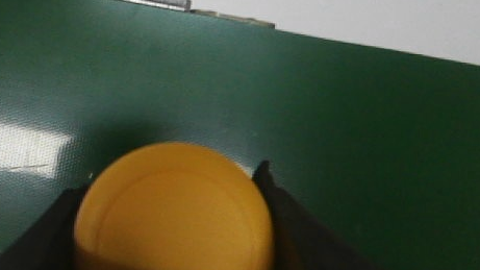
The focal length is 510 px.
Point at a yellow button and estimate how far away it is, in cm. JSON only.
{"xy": [173, 223], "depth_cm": 10.3}
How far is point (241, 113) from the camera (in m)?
0.189
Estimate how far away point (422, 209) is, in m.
0.189
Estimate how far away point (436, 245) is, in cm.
18.8
